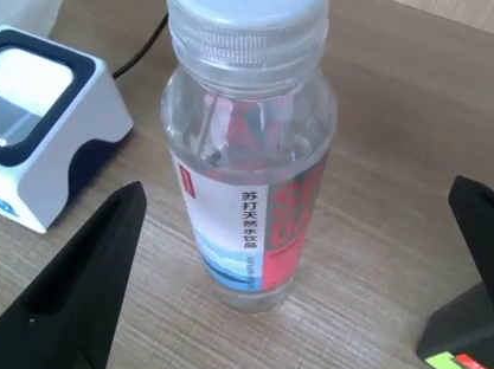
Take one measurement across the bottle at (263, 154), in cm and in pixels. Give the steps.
Actual span ≈ 5.2 cm
Opposite edges: (171, 154), (327, 154)
Span in pixels = 327 - 171 = 156 px
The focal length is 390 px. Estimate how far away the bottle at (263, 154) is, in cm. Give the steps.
Depth = focal length * actual span / span in pixels = 390 * 5.2 / 156 = 13.0 cm
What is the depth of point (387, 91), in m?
0.347
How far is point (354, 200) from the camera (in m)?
0.294
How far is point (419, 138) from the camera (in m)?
0.323
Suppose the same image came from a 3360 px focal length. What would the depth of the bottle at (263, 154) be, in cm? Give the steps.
Depth = focal length * actual span / span in pixels = 3360 * 5.2 / 156 = 112.0 cm
